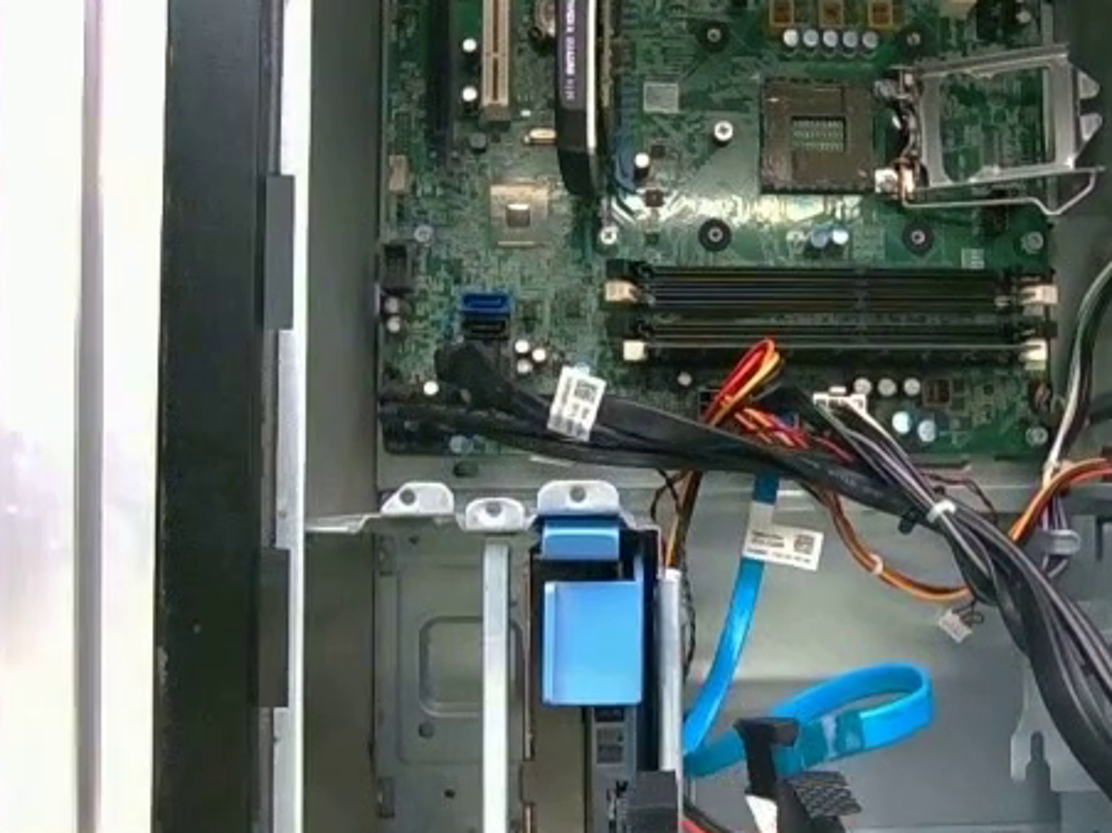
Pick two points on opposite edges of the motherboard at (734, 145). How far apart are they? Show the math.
Real size ≈ 24.3 cm
Opposite edges: (385, 138), (1061, 152)
Size in the image = √((1061 - 385)² + (152 - 138)²) = 676 px
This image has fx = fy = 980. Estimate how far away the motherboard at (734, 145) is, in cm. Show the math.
Distance = focal length · real size / size in the image = 980 · 24.3 / 676 = 35.2 cm
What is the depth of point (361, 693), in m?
0.337
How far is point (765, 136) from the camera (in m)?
0.360
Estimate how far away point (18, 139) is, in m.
0.366
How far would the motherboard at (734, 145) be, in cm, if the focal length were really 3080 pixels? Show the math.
Distance = focal length · real size / size in the image = 3080 · 24.3 / 676 = 110.7 cm
